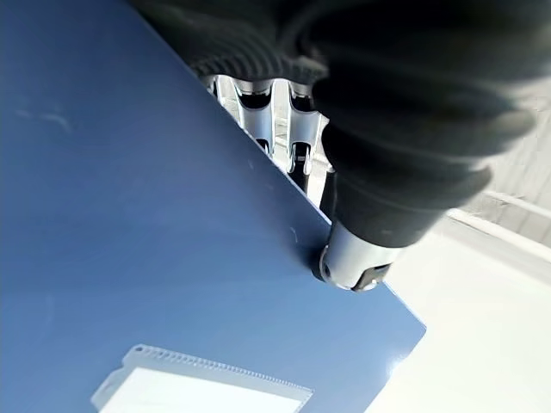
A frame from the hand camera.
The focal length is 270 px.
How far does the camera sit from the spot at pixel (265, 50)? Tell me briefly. Estimated at 6.7 cm.
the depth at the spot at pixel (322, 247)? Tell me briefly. Around 12.7 cm.
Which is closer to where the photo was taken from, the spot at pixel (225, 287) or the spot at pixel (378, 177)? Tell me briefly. The spot at pixel (378, 177), it seems.
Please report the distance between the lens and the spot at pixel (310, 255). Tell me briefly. I'd estimate 12.7 cm.
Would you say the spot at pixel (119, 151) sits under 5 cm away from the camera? No.
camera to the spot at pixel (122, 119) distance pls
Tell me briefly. 7.3 cm from the camera.
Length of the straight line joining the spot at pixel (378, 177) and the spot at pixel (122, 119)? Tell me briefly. Roughly 6.9 cm in a straight line.
